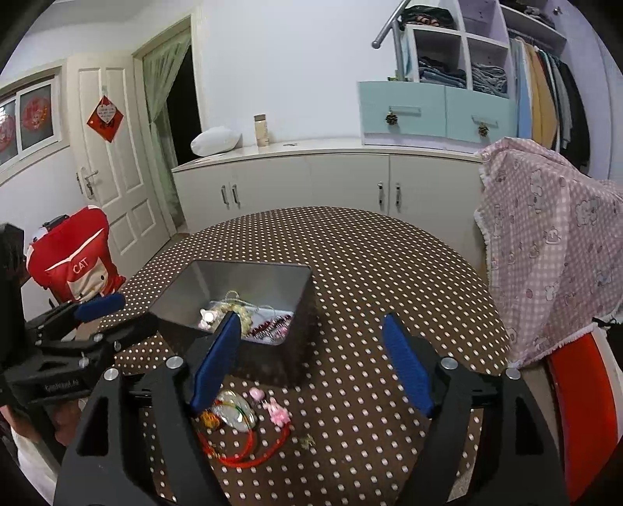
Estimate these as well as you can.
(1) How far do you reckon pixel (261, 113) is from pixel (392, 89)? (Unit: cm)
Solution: 86.5 cm
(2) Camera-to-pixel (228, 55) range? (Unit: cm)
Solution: 111.9 cm
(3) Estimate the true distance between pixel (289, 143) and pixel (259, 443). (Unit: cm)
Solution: 134.9 cm
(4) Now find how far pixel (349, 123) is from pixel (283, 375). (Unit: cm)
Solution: 136.3 cm
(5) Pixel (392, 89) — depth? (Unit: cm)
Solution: 77.1 cm
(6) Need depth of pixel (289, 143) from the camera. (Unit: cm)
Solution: 125.0 cm
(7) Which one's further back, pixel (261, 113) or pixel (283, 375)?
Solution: pixel (261, 113)
